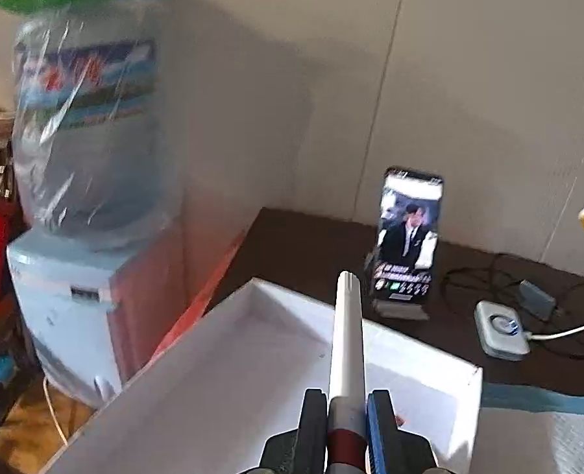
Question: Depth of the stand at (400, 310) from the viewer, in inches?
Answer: 18 in

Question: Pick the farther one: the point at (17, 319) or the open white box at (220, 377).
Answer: the point at (17, 319)

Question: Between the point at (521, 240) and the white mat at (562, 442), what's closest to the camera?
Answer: the white mat at (562, 442)

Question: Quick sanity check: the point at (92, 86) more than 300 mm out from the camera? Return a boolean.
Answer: true

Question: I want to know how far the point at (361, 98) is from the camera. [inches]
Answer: 26 in

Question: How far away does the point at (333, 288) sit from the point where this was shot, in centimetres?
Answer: 50 cm

